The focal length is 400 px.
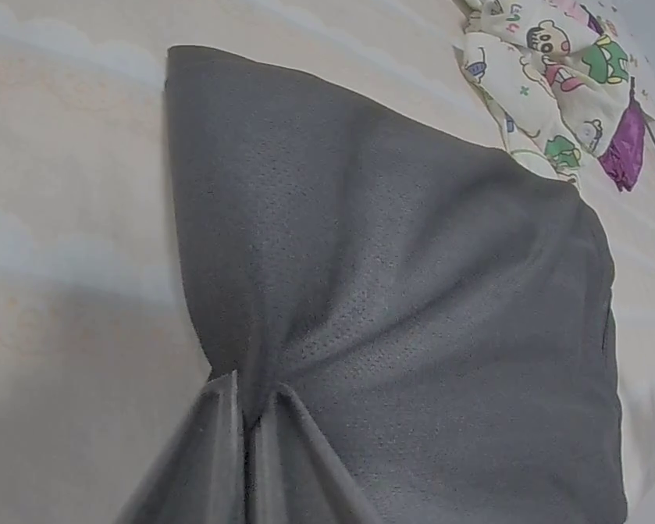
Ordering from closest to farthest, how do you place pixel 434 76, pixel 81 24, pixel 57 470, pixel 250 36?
pixel 57 470 → pixel 81 24 → pixel 250 36 → pixel 434 76

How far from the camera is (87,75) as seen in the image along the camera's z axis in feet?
0.360

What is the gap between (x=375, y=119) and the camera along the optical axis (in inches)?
7.08

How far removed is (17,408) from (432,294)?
153 millimetres

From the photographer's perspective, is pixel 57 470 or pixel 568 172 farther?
pixel 568 172

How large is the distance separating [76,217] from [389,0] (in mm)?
278

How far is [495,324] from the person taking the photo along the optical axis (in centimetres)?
19.9

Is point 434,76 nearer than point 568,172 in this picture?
Yes

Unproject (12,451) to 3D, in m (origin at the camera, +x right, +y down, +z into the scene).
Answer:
(-0.071, 0.049, 0.076)

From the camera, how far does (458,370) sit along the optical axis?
177mm

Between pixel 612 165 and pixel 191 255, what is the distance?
598mm

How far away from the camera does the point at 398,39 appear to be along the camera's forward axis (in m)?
0.252

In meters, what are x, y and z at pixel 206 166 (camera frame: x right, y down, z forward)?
(-0.038, -0.030, 0.122)

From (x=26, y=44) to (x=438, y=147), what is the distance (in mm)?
192

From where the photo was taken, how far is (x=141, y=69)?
0.406 ft

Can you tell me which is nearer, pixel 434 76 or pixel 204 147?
pixel 204 147

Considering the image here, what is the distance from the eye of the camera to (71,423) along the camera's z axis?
0.087 meters

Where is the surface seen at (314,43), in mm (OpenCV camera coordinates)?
(-4, -113, 192)

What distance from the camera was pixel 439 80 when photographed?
0.882ft

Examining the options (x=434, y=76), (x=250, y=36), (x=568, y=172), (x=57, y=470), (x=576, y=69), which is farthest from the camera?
(x=568, y=172)

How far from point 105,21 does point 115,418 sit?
136mm

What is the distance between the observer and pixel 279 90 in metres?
0.148
